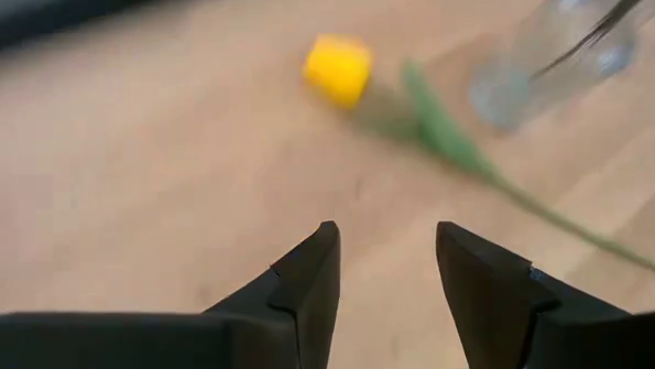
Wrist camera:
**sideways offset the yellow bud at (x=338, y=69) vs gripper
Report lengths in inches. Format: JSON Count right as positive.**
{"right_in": -0.8}

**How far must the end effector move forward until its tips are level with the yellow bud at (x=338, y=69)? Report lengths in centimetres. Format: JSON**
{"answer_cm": 13.8}

